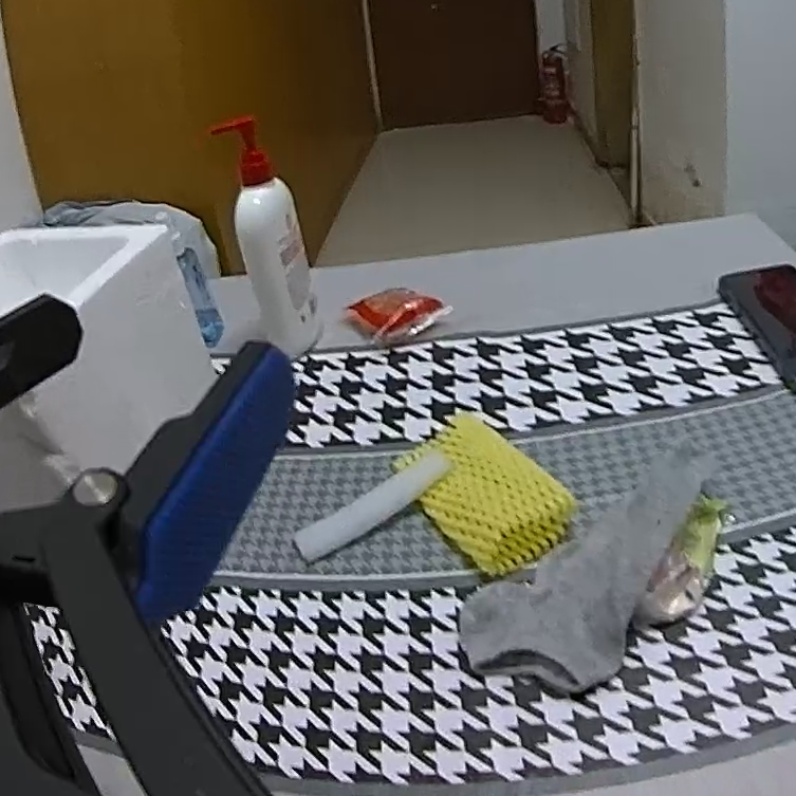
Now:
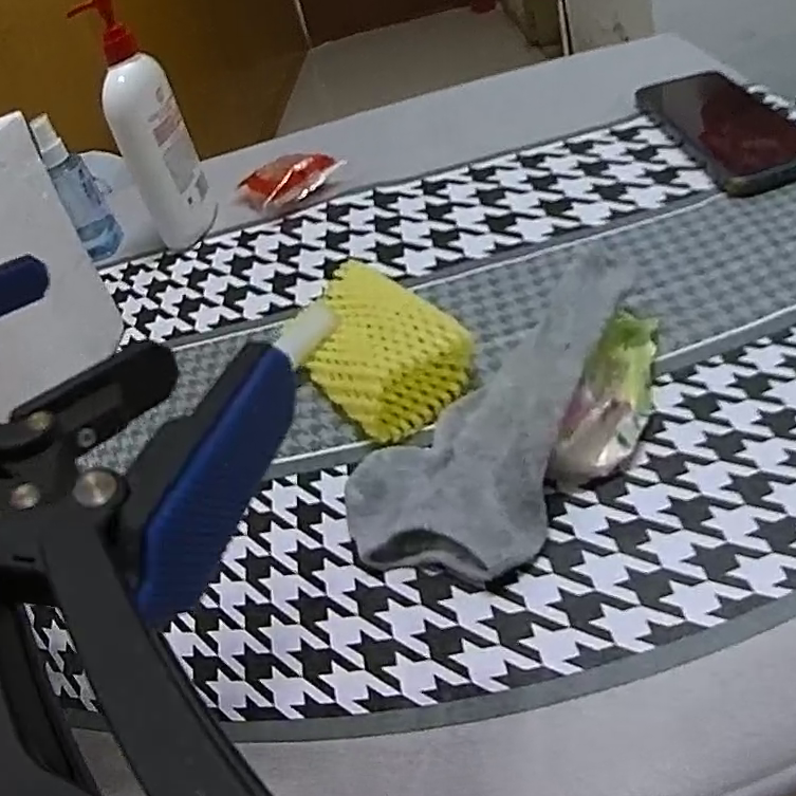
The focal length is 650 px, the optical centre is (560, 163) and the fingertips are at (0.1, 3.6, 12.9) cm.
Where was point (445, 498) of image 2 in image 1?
[546, 627]
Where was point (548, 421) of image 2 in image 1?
[638, 579]
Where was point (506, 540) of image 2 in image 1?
[593, 664]
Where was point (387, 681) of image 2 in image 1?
[483, 760]
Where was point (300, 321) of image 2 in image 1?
[417, 460]
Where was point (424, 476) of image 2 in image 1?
[529, 607]
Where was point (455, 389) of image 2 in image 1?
[553, 538]
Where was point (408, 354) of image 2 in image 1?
[523, 510]
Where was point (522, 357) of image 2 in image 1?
[615, 522]
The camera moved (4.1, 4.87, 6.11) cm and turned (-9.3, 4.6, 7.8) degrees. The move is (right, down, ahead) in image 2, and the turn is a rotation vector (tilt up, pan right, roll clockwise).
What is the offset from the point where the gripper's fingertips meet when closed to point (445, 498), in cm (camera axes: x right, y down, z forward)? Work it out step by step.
Same point in image 1: (546, 627)
Lens distortion: too large to triangulate
Depth: about 21.0 cm
Right of the camera: about -4.1 cm
Down from the camera: about 12.1 cm
From the fingertips = (right, down, depth) - fingertips = (-4.1, 12.1, 21.0) - (0.1, 3.6, 12.9) = (-4.2, 8.5, 8.1) cm
Between the fingers? no
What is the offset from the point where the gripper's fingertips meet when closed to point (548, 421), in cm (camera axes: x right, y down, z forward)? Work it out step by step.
Same point in image 1: (638, 579)
Lens distortion: too large to triangulate
Depth: about 21.7 cm
Right of the camera: about -0.4 cm
Down from the camera: about 9.1 cm
From the fingertips = (right, down, depth) - fingertips = (-0.4, 9.1, 21.7) - (0.1, 3.6, 12.9) = (-0.5, 5.5, 8.8) cm
Between the fingers? no
